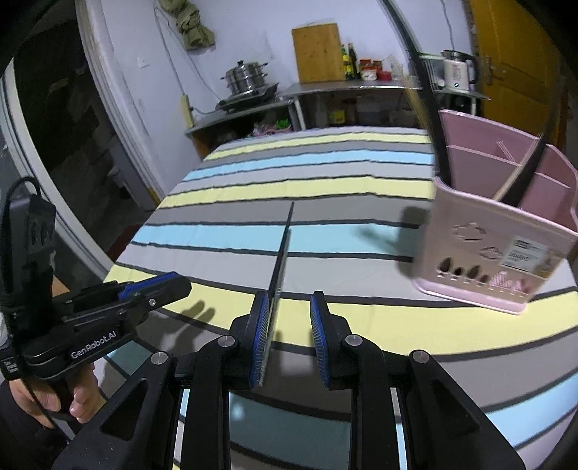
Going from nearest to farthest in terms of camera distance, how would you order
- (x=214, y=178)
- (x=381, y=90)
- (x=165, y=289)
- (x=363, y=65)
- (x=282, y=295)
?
(x=165, y=289), (x=282, y=295), (x=214, y=178), (x=363, y=65), (x=381, y=90)

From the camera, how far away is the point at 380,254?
0.715ft

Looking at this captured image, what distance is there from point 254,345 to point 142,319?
0.308 ft

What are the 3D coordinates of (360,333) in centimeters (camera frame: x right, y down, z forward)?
(6.1, 7.7, 16.8)

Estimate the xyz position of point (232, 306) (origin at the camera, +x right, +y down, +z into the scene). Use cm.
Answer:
(-5.7, 6.7, 22.1)

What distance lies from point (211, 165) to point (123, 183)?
214.7cm

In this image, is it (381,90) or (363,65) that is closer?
(363,65)

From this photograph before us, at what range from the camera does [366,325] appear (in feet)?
0.564

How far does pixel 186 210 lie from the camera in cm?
38.5

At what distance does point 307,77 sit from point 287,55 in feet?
0.747

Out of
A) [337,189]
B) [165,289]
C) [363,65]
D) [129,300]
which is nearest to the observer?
[129,300]

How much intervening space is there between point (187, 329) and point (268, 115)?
1.247 meters

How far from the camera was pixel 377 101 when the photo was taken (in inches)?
45.10

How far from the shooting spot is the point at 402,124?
1144 millimetres

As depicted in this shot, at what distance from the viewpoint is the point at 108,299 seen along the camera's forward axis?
139mm

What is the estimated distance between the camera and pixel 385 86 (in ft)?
2.708

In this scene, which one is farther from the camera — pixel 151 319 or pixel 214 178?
pixel 214 178

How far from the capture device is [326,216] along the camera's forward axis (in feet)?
0.916

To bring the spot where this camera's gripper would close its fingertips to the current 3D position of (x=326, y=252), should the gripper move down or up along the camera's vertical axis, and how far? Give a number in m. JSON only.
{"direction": "up", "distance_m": 0.025}

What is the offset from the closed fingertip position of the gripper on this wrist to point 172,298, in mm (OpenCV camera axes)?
(-91, 7, 24)

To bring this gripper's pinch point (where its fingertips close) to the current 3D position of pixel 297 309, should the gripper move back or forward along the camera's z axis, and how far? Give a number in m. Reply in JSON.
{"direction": "forward", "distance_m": 0.072}

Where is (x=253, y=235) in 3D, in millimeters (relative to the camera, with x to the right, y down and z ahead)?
(-44, -8, 289)

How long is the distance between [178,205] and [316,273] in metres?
0.332

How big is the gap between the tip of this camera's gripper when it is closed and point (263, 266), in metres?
0.124

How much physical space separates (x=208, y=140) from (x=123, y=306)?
1.539 metres

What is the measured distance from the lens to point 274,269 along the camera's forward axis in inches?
9.51

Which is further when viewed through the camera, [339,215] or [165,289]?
[339,215]
